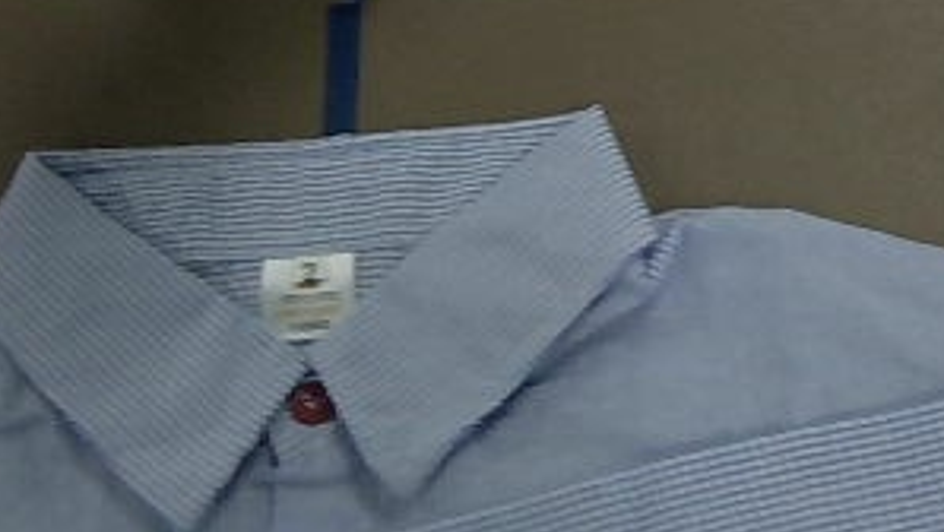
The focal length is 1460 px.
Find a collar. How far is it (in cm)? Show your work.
Location: (517, 220)
Endpoints: (6, 350), (587, 305)
Apparent size = √((587 − 6)² + (350 − 305)²) = 583 px
Real size ≈ 16.0 cm
Depth = focal length × real size ÷ apparent size = 1460 × 16.0 ÷ 583 = 40.1 cm
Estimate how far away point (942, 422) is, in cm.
39.0
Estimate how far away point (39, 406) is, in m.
0.398
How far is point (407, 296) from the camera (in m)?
0.406
